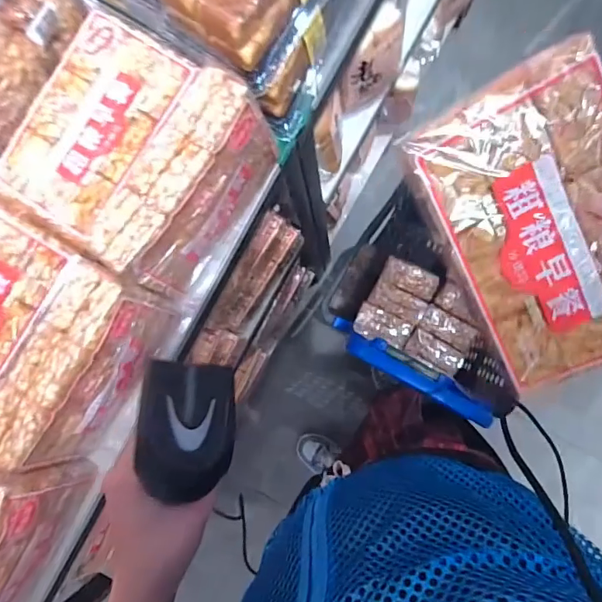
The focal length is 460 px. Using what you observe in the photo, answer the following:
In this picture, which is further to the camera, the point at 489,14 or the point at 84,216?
the point at 489,14

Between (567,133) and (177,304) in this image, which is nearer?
(567,133)

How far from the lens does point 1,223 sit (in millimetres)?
535

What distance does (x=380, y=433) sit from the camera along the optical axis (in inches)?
24.57

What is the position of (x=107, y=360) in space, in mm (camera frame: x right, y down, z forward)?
(-214, 69, 517)

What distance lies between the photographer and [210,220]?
554mm

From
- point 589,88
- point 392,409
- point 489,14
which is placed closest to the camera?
point 589,88

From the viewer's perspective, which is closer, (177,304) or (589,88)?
(589,88)

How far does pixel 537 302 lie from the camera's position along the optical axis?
1.159 ft

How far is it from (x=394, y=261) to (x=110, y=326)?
0.772m

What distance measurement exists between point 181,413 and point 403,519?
184 millimetres

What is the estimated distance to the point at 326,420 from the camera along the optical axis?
1374mm

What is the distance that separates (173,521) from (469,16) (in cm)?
196.1

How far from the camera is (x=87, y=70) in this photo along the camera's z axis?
546mm

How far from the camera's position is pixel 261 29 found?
1.760 feet

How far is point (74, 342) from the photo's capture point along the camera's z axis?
486 mm

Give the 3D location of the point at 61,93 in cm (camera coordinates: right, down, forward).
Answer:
(-25.8, -21.9, 54.4)

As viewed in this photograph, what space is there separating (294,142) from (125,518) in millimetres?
508

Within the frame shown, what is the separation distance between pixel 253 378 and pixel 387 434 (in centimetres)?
62.1

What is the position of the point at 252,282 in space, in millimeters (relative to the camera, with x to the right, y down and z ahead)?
(-88, -27, 871)

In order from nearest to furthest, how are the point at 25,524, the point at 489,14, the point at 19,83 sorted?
1. the point at 25,524
2. the point at 19,83
3. the point at 489,14

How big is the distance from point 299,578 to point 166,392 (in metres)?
0.169

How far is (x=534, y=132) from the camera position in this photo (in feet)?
1.073
